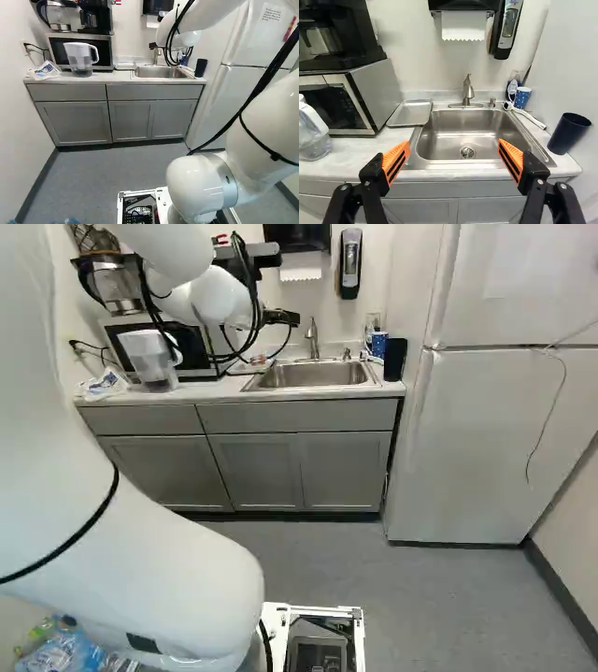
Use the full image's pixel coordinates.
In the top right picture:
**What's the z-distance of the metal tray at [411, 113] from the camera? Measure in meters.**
Approximately 0.767 meters.

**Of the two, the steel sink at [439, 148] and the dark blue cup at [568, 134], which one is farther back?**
The steel sink is further away.

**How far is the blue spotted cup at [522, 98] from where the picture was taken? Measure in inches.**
Approximately 28.5 inches.

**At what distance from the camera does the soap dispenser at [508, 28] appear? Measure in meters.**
The depth is 0.583 meters.

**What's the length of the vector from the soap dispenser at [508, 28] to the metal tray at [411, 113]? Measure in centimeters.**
Best guess: 75.4 centimeters.

